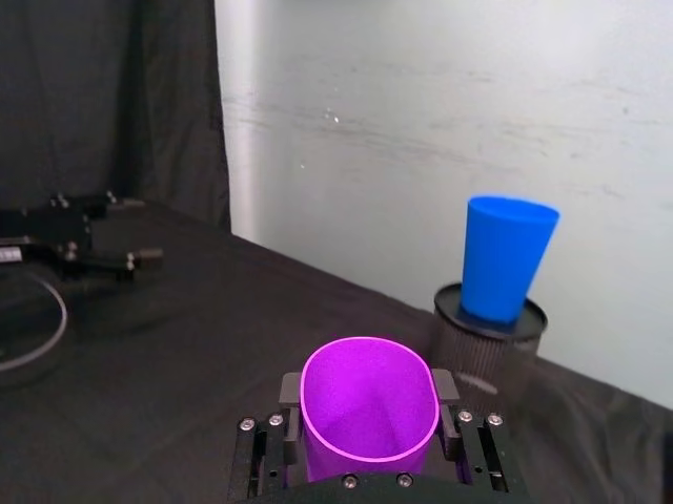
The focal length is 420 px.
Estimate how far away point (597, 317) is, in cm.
65.7
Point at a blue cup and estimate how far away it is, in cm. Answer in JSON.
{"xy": [510, 230], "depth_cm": 26.9}
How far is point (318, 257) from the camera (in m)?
0.983
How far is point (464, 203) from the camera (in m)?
0.736
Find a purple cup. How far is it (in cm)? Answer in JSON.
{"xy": [370, 404], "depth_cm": 17.2}
